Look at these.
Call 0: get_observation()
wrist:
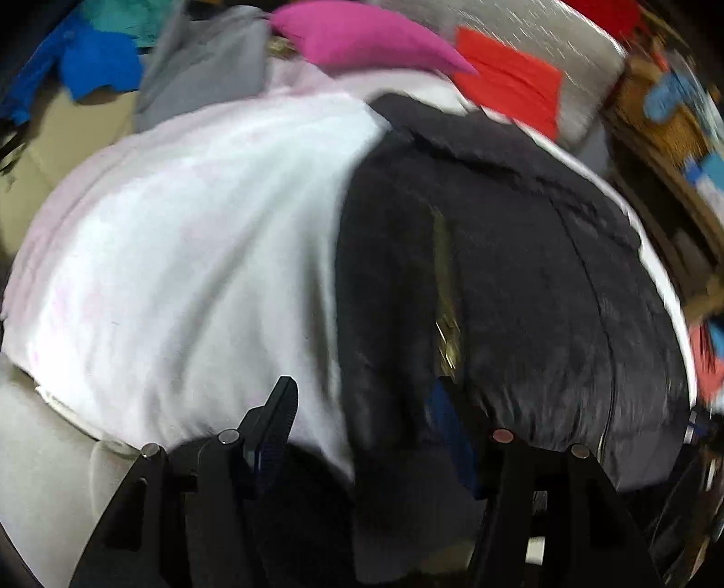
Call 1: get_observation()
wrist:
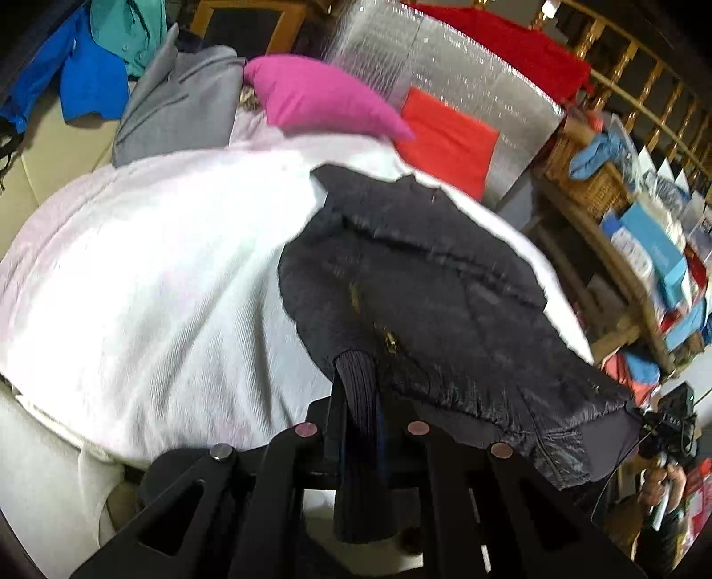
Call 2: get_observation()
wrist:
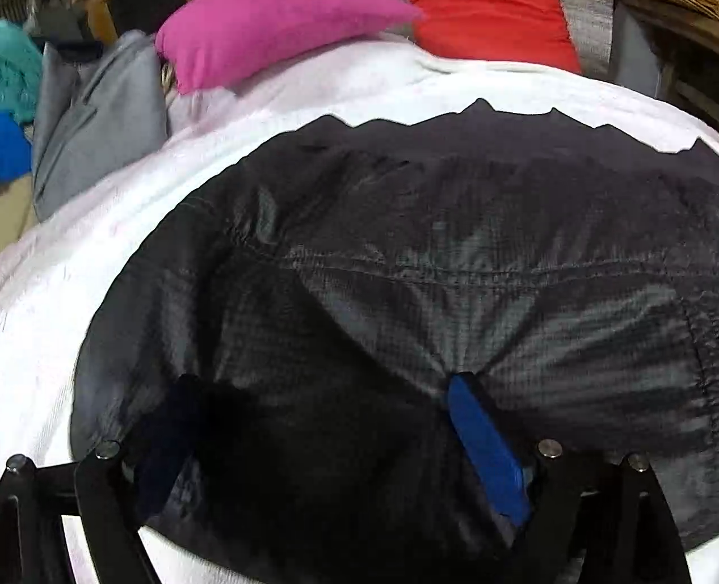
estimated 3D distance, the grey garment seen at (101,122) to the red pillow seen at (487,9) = 0.796 metres
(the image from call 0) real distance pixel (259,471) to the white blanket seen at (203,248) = 0.173 metres
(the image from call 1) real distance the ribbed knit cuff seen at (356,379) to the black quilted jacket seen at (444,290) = 0.264 metres
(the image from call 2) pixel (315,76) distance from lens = 0.447 metres
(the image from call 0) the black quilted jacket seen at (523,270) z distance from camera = 0.188 metres
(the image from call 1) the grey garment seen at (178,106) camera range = 0.339 metres
